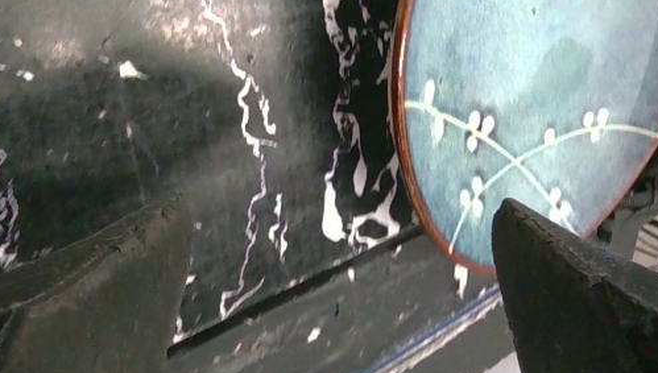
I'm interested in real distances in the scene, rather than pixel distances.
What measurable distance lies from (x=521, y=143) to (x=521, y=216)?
5.19 inches

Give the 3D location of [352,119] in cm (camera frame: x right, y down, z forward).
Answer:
(0.9, -2.5, 21.2)

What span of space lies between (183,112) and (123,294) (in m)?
0.079

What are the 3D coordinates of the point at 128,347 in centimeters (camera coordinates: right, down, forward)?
(-3.7, 3.0, 11.0)

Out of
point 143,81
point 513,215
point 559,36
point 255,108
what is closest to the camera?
point 513,215

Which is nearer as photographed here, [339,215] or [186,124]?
[186,124]

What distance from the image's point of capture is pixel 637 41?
0.273 m

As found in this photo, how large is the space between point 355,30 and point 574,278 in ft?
0.422

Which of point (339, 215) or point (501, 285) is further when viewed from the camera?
point (339, 215)

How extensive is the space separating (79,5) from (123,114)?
0.032 m

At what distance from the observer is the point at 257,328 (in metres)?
0.227

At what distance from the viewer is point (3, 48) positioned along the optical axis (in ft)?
0.459

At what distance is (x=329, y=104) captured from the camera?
0.203 metres

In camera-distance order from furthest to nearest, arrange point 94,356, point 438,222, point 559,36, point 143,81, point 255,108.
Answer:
1. point 559,36
2. point 438,222
3. point 255,108
4. point 143,81
5. point 94,356

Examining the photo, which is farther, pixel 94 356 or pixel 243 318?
pixel 243 318

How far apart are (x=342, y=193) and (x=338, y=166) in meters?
0.012

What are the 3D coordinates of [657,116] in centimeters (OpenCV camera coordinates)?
(17.1, -3.6, 28.7)

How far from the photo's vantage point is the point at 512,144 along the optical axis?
245mm

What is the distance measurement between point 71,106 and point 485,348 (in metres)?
0.266

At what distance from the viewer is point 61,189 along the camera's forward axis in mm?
161

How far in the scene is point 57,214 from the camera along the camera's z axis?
163 millimetres

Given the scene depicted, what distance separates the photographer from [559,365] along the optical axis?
0.337 ft

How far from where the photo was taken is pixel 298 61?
19.0 centimetres
